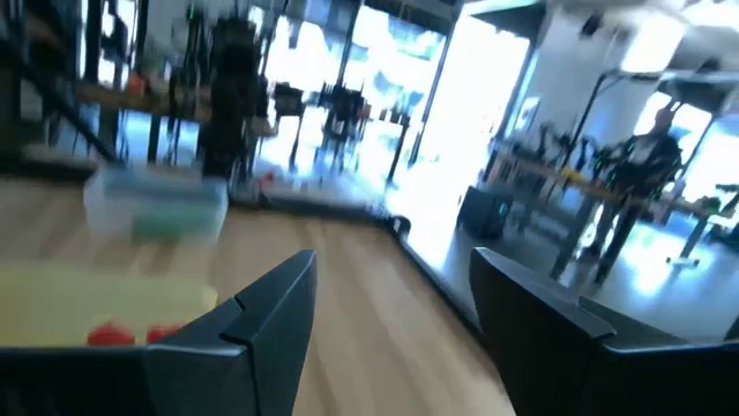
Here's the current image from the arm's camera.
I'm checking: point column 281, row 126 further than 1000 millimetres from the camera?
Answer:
No
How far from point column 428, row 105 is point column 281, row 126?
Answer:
Around 422.9 centimetres
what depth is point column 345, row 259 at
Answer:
Around 66.5 centimetres
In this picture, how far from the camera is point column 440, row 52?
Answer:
Around 442.4 centimetres
